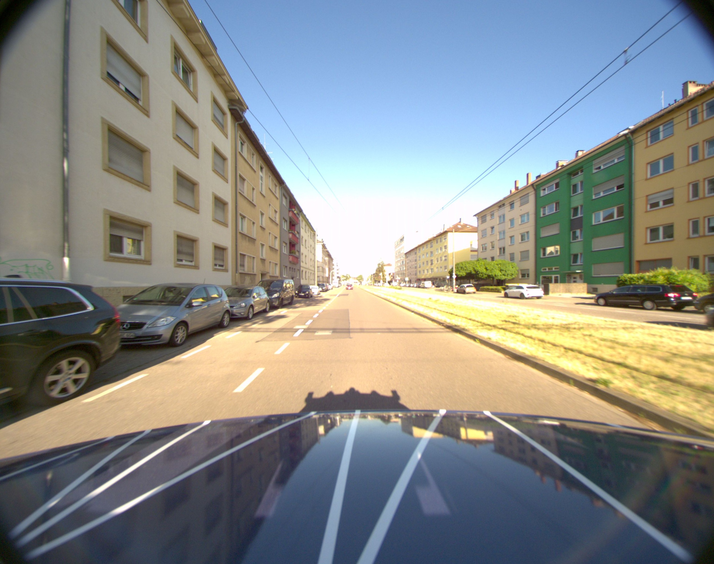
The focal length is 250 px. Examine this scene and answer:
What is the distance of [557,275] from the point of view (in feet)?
105

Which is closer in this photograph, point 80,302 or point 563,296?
point 80,302

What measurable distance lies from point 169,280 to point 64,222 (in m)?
4.86

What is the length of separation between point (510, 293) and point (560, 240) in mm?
12095

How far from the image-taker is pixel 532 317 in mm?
9651

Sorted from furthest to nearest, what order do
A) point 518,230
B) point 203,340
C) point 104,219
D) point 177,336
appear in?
point 518,230 → point 104,219 → point 203,340 → point 177,336

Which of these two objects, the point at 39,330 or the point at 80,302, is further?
the point at 80,302

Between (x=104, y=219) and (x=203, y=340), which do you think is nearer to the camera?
(x=203, y=340)

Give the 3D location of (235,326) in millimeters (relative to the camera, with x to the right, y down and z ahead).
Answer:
(-4921, 1662, 10077)

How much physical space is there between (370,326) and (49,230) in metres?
9.88

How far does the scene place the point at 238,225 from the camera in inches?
757

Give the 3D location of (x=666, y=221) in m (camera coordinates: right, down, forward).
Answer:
(25.68, -5.31, 20.91)

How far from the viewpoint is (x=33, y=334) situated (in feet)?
10.5

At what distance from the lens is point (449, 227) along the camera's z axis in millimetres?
66354

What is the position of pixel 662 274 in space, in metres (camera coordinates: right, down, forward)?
(21.73, -0.75, 17.91)

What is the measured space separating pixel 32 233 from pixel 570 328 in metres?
15.2

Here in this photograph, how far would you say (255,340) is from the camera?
763cm

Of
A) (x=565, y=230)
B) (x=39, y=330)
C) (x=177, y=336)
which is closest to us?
(x=39, y=330)

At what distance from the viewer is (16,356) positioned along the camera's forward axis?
298 centimetres

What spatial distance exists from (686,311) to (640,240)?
13545 millimetres

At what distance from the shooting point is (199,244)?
14148mm

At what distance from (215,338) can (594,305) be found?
77.0 ft

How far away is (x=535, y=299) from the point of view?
23617mm
